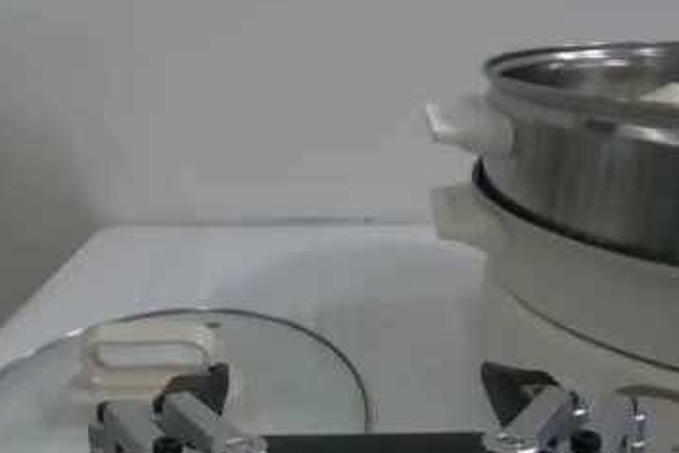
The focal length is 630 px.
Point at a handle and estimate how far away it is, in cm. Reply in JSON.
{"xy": [468, 125], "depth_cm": 36.1}
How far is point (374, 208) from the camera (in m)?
0.75
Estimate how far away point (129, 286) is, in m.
0.61
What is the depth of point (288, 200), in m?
0.75
